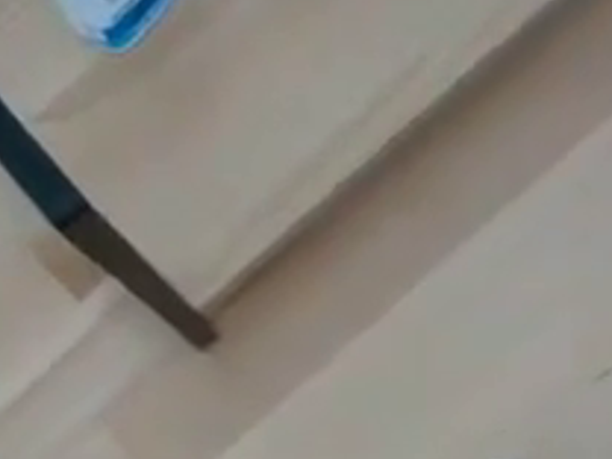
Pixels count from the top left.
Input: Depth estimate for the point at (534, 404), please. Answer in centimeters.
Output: 39.0
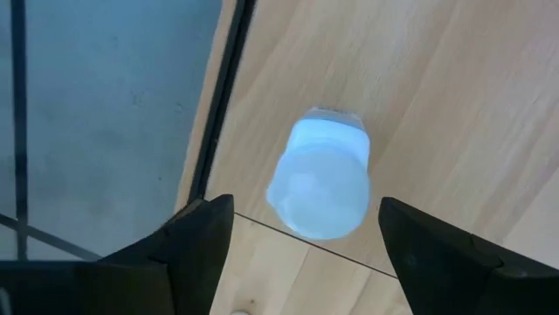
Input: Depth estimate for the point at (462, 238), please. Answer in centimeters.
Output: 6.9
